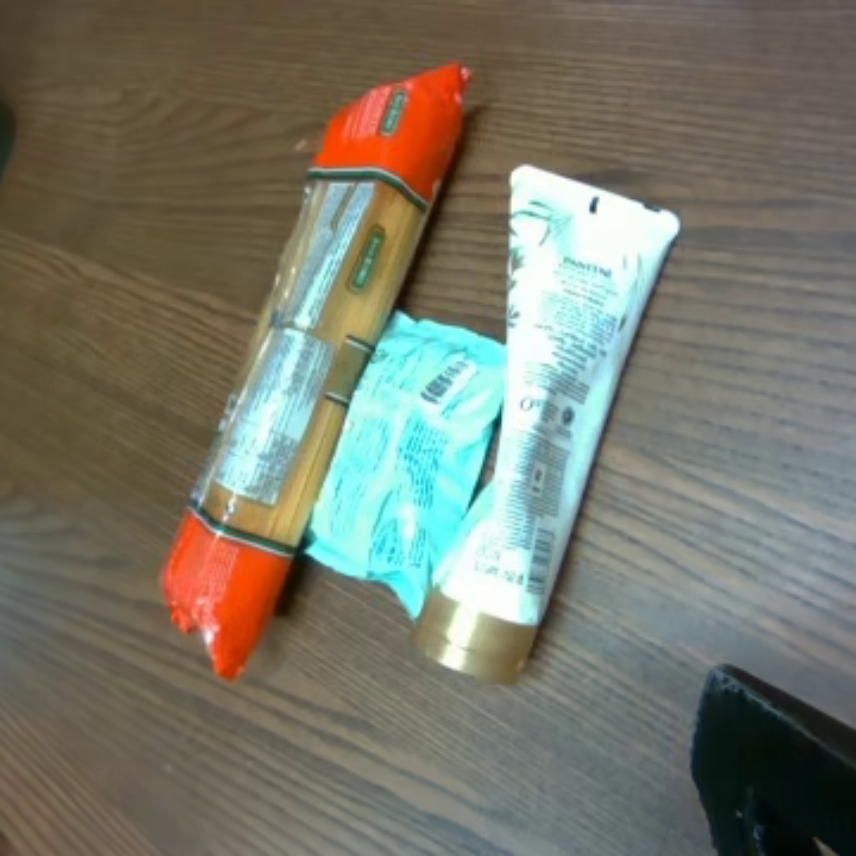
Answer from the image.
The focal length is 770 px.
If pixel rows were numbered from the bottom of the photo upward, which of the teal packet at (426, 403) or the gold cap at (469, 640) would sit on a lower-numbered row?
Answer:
the gold cap
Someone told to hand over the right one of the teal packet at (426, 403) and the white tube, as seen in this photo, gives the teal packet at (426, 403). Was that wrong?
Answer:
yes
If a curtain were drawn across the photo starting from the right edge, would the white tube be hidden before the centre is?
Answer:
yes
